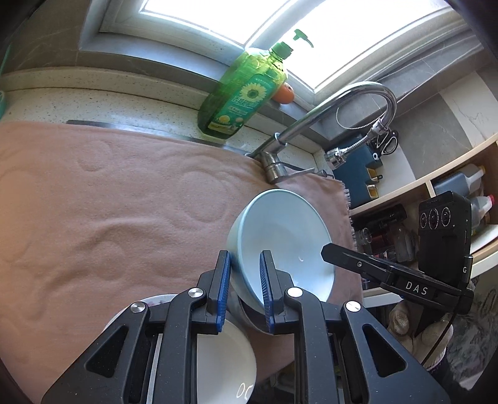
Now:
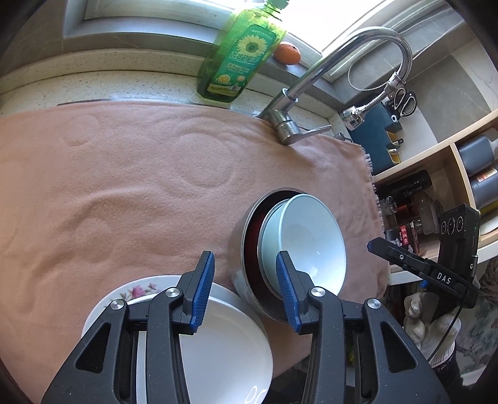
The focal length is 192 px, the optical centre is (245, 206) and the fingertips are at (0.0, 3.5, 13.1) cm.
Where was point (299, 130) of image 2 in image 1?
[286, 172]
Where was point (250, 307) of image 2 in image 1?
[238, 321]
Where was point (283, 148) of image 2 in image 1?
[270, 187]
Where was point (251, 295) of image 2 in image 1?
[241, 309]
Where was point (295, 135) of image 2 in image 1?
[282, 177]
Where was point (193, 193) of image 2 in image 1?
[194, 226]
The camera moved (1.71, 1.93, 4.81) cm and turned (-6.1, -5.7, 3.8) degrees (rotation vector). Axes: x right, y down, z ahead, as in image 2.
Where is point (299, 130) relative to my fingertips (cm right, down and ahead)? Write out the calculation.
In image 1: (286, 172)
Lens distortion: too large to triangulate
Estimated depth ~ 30.9 cm
Right of the camera ~ 9.5 cm
Down from the camera ~ -13.2 cm
From the fingertips = (right, down, depth) - fingertips = (9.5, -13.2, 30.9) - (0.0, 3.5, 13.1) = (9.5, -16.7, 17.8) cm
If I closed now, would that point be between the fingertips? no
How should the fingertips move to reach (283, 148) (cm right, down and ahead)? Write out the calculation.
In image 1: (270, 187)
Lens distortion: too large to triangulate
Estimated depth ~ 32.4 cm
Right of the camera ~ 6.6 cm
Down from the camera ~ -10.2 cm
From the fingertips = (right, down, depth) - fingertips = (6.6, -10.2, 32.4) - (0.0, 3.5, 13.1) = (6.6, -13.7, 19.3) cm
If I closed now, would that point be between the fingertips? no
